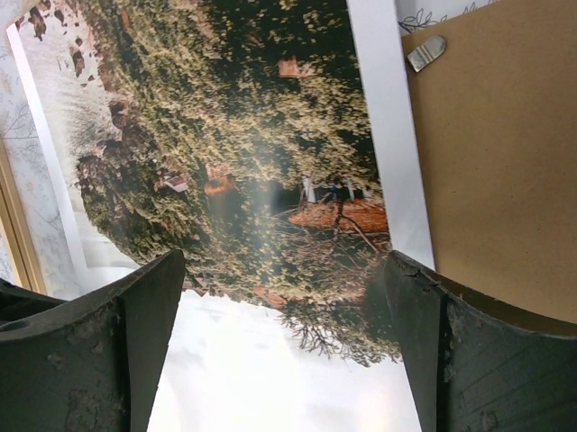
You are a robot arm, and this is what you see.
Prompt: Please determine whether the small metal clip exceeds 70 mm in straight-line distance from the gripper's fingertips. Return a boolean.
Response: True

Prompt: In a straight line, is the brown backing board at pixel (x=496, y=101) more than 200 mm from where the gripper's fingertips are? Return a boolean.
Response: False

